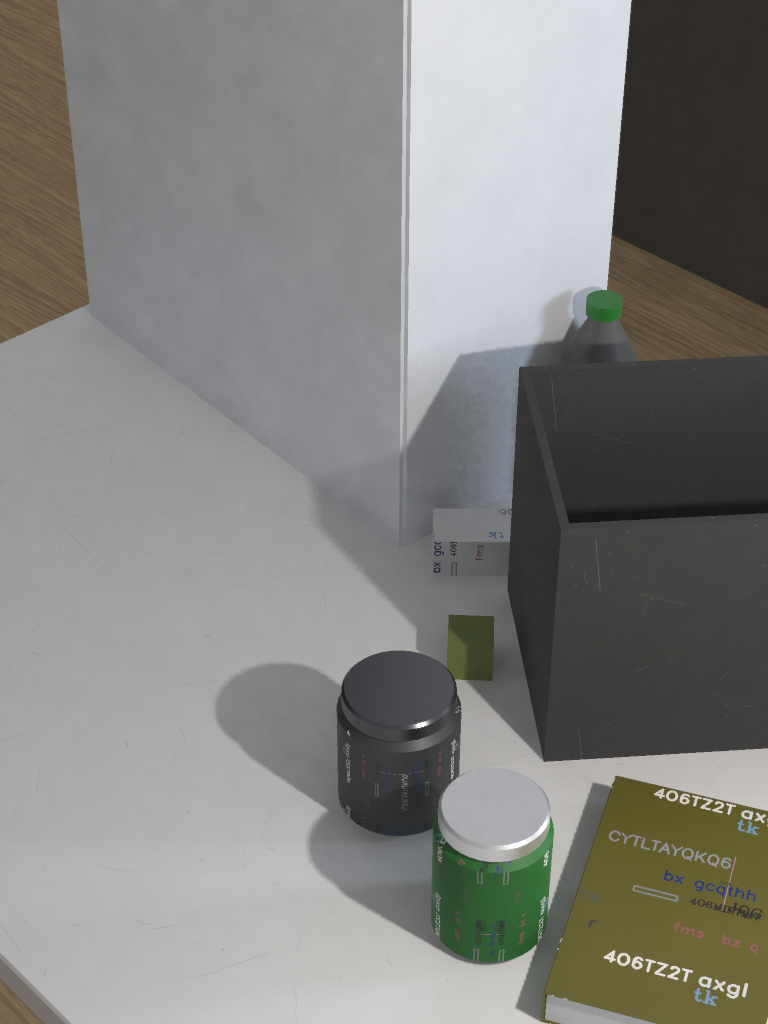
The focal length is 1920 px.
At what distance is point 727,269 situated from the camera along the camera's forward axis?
12.263 ft

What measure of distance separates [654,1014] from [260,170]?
745 mm

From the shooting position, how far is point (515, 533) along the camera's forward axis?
5.000ft

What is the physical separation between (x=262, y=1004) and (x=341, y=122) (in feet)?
2.127

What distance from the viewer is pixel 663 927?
50.02 inches

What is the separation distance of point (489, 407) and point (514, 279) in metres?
0.118

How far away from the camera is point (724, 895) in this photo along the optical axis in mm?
1292

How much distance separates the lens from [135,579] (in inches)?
62.98

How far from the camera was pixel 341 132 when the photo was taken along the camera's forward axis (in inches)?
57.43

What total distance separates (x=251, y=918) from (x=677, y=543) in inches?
15.26

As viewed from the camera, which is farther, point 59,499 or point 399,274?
point 59,499

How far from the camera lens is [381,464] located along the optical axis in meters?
1.604

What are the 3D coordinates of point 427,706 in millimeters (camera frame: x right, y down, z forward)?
(30, 134, 1322)

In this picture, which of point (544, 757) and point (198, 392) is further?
point (198, 392)

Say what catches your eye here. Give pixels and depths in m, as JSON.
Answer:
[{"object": "block", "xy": [470, 647], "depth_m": 1.482}]

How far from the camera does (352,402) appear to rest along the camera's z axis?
1.601 meters

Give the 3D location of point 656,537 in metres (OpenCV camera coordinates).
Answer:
(0.185, 0.017, 1.309)
